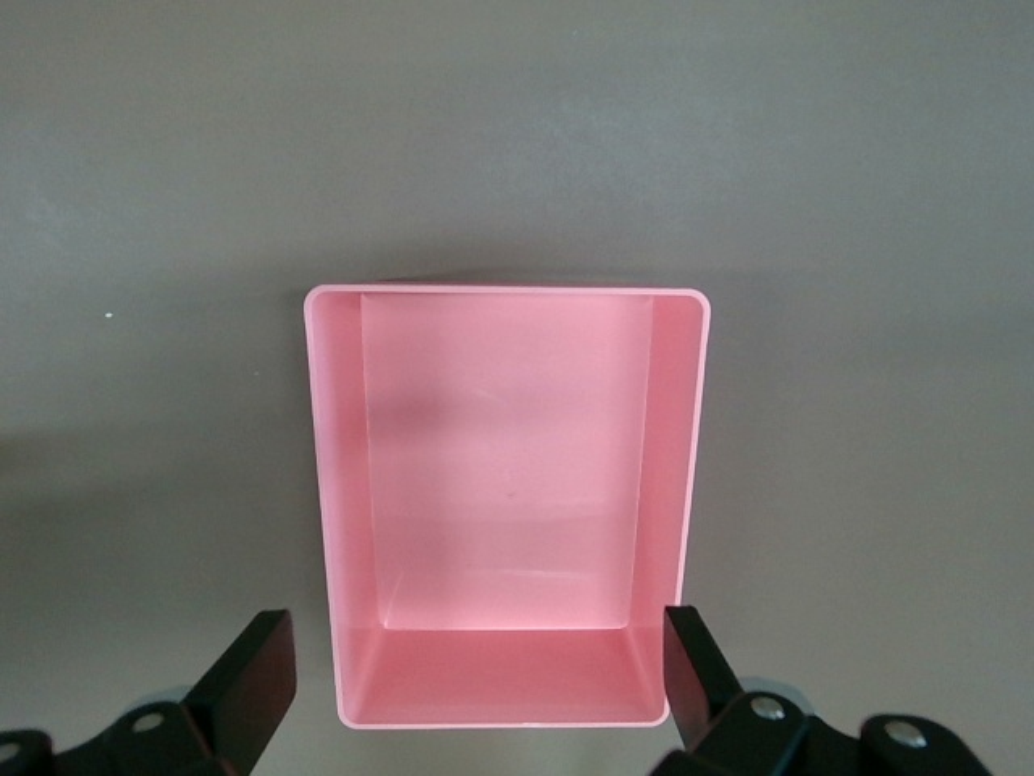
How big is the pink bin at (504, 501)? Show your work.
True size ≈ 32.3 cm
Edges: (506, 288), (506, 726)
Apparent size = 726 − 288 = 438 px
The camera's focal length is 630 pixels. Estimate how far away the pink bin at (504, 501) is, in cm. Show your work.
Depth = focal length × true size / apparent size = 630 × 32.3 / 438 = 46.5 cm
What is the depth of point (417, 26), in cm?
41.3
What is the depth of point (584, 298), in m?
0.47
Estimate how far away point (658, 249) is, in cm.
45.8
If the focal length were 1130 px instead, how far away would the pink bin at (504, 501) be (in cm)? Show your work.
Depth = focal length × true size / apparent size = 1130 × 32.3 / 438 = 83.3 cm
